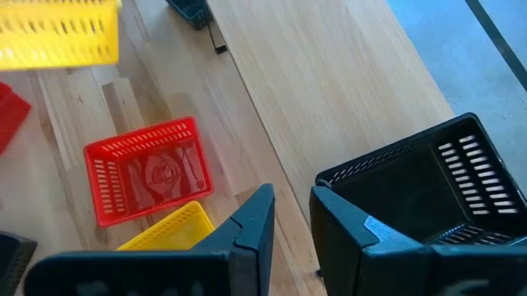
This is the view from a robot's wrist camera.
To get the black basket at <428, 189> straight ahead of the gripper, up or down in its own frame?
down
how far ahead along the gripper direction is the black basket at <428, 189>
5.6 in
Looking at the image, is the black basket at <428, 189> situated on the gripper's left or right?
right
